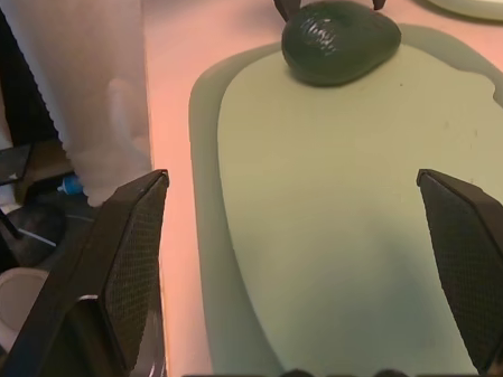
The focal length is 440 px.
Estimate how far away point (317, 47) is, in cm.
29.4
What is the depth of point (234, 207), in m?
0.247
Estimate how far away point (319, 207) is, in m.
0.238
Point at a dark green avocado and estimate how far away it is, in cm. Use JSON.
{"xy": [335, 39], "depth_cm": 29.2}
